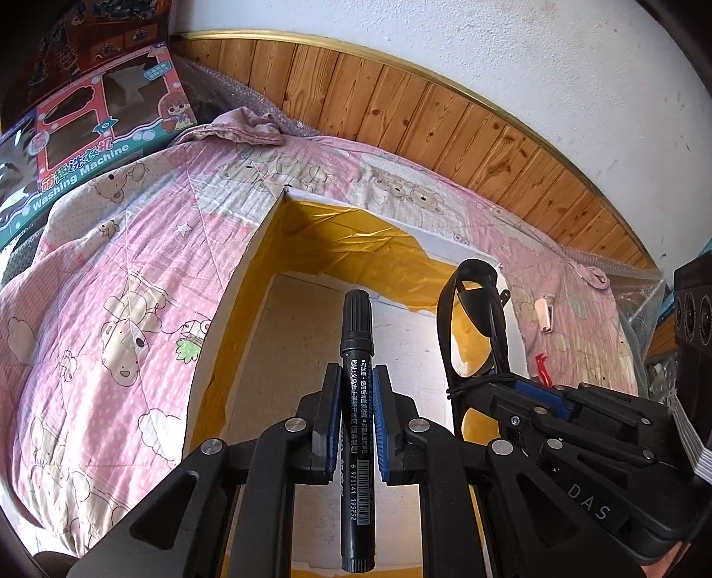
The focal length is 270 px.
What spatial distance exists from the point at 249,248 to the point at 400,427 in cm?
15.9

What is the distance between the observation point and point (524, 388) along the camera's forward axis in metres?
0.12

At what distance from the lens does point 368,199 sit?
0.44 meters

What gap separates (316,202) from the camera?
0.23 meters

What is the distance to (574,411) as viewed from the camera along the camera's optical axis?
10.1 centimetres

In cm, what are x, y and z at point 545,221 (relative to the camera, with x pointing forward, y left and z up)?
(57.4, -50.1, 21.1)

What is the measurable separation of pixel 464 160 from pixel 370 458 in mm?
609

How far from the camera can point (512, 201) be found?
561mm

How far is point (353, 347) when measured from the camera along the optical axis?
0.12m

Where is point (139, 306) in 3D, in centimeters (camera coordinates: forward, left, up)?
(23.0, 23.7, -0.6)

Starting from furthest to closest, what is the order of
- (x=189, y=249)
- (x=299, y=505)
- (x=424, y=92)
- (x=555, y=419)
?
1. (x=424, y=92)
2. (x=189, y=249)
3. (x=299, y=505)
4. (x=555, y=419)

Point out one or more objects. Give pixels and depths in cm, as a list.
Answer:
- white box (254, 249): 19.3 cm
- black marker (357, 356): 12.0 cm

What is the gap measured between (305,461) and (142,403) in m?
0.23

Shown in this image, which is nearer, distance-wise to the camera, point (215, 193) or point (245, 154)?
point (215, 193)

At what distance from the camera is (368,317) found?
5.37 inches

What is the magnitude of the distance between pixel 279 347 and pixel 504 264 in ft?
1.45

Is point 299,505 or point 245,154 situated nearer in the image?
point 299,505

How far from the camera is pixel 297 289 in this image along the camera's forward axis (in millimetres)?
300
